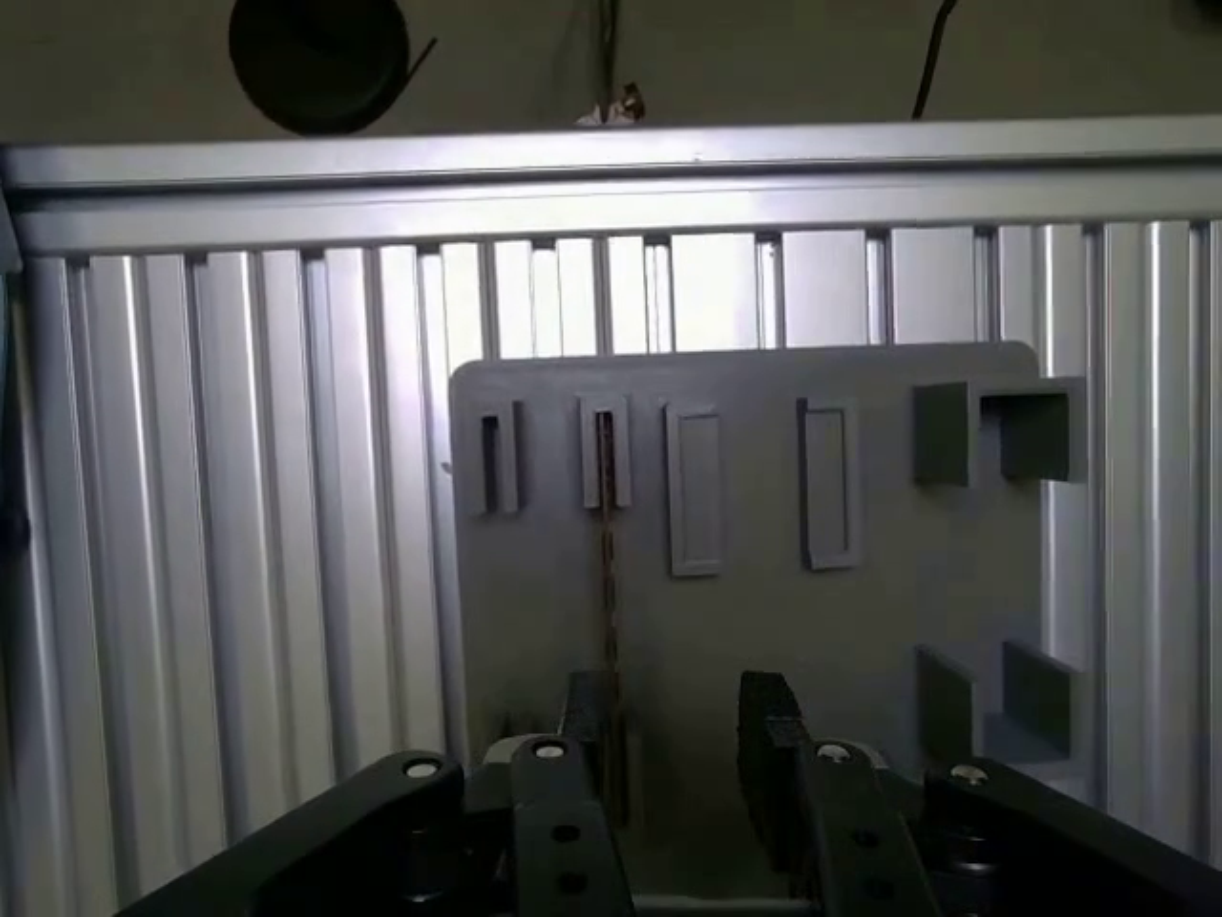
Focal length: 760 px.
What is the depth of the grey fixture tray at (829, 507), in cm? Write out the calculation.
True size ≈ 20.6 cm
Edge pixels: (463, 633), (1040, 611)
Size in pixels = √((1040 - 463)² + (633 - 611)²) = 577 px
Distance from the camera = focal length · true size / size in pixels = 760 · 20.6 / 577 = 27.1 cm
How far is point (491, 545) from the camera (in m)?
0.259
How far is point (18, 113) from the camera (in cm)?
103.0
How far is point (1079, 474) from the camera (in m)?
0.230
